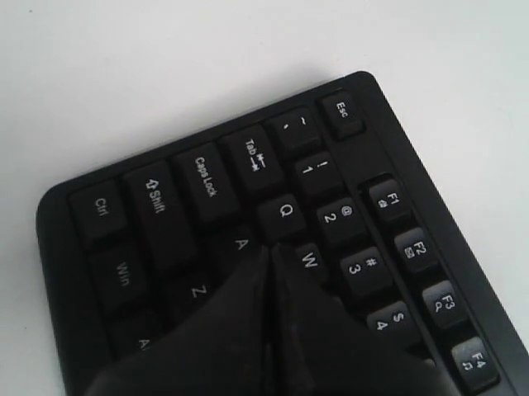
| TCP correction for the keyboard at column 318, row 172 | 0.019 meters to the right and 0.025 meters up |
| measured depth of the keyboard | 0.146 meters |
